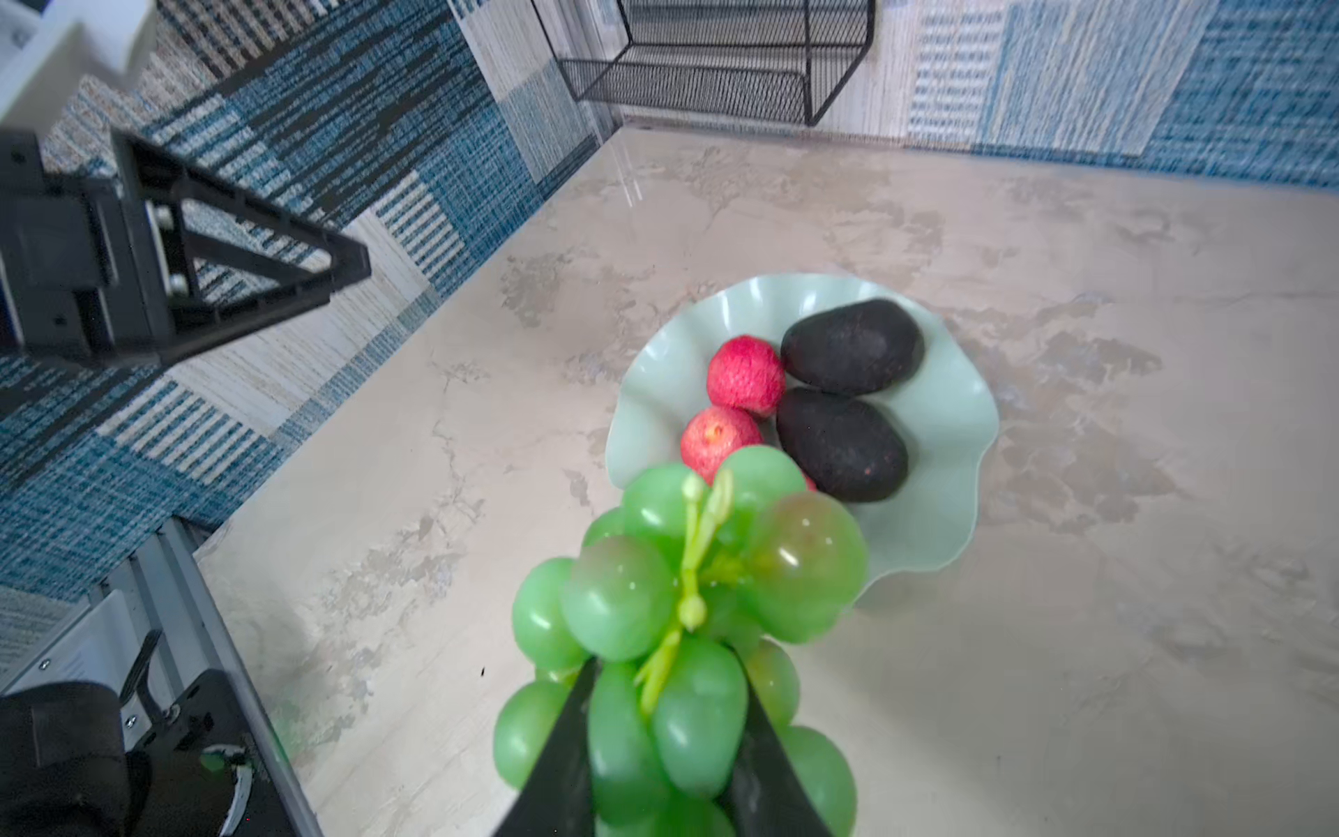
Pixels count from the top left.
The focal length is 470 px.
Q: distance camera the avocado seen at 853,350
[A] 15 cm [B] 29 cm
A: B
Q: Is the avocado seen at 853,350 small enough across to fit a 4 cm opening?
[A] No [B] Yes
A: A
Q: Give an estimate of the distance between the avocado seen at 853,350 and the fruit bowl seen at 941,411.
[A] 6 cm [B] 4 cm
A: A
